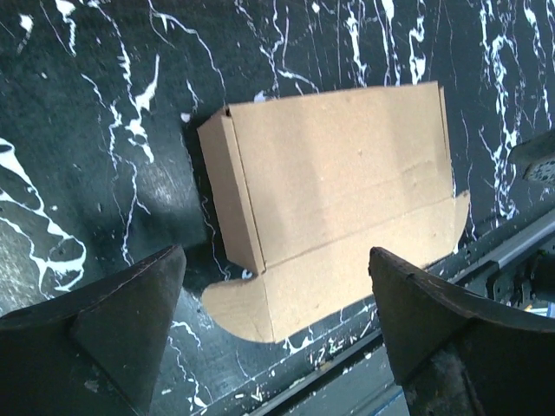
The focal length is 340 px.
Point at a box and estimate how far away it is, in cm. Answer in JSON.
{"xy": [326, 177], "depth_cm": 21.1}
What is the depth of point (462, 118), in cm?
35.6
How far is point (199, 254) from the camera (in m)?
0.227
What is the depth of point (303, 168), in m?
0.202
